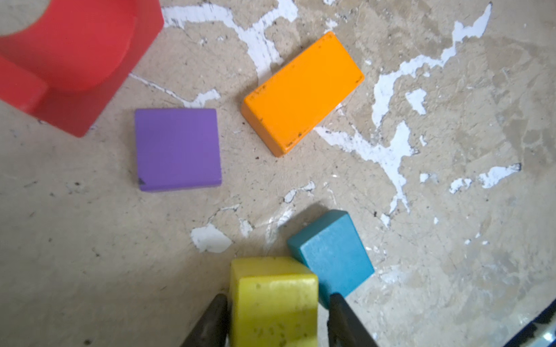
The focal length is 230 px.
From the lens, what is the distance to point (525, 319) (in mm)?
147

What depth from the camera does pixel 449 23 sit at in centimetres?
15.8

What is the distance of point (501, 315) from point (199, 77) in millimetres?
222

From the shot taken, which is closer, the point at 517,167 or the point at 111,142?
the point at 111,142

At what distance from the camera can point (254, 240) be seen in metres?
0.106

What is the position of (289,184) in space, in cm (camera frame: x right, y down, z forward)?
(0.6, 0.5, 11.4)

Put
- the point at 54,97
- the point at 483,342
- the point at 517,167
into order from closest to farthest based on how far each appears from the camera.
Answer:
the point at 54,97, the point at 483,342, the point at 517,167

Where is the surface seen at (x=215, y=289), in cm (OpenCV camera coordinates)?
(-2.8, 4.8, 9.9)

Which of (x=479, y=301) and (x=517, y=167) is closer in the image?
(x=479, y=301)

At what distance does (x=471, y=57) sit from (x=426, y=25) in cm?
4.1

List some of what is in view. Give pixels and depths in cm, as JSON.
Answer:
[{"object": "orange block", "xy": [301, 92], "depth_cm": 10.6}, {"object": "purple block", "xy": [177, 149], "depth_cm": 8.7}, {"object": "teal block", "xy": [331, 253], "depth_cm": 9.9}, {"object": "yellow block", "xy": [274, 312], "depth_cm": 7.7}, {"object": "red arch", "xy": [59, 50], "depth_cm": 8.3}]

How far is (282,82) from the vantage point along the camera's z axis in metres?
0.103

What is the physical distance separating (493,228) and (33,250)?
0.792 ft

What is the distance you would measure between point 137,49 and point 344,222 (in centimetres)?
11.4

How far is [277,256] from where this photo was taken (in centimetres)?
10.5

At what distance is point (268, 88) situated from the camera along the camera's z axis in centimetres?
10.1

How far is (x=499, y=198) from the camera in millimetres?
152

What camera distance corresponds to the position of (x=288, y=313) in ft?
0.255
